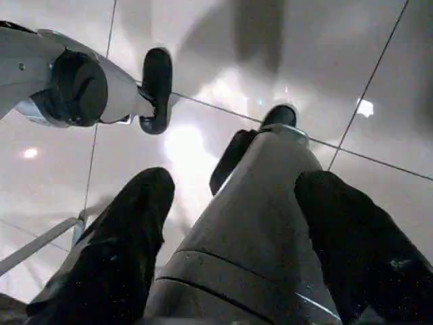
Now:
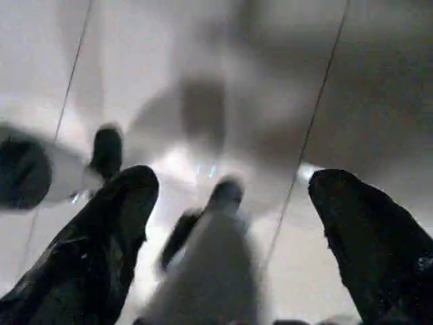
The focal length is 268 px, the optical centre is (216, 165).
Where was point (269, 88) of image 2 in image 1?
[340, 2]
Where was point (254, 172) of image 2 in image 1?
[308, 105]
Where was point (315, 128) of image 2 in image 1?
[390, 55]
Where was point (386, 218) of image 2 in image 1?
on the gripper
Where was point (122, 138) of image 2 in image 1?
[171, 62]
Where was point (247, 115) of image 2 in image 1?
[309, 37]
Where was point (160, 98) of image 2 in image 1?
[211, 17]
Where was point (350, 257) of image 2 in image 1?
on the gripper
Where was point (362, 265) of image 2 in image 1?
on the gripper
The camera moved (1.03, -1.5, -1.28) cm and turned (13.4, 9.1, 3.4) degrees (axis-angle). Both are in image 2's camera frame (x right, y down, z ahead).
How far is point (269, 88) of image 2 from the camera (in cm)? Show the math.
Same point in image 1: (340, 2)
Lens distortion: small
Corrected for the turn = (340, 2) rotated by (-13.4, -9.1, -3.4) degrees = (275, 80)
Shift in y = 80 - 88 = -8 px, too small to triangulate
Depth by eye ≈ 52.2 cm
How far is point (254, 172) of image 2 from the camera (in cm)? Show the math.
Same point in image 1: (308, 105)
Lens distortion: small
Corrected for the turn = (308, 105) rotated by (-13.4, -9.1, -3.4) degrees = (259, 166)
Shift in y = 166 - 172 = -6 px, too small to triangulate
Depth by eye ≈ 54.8 cm
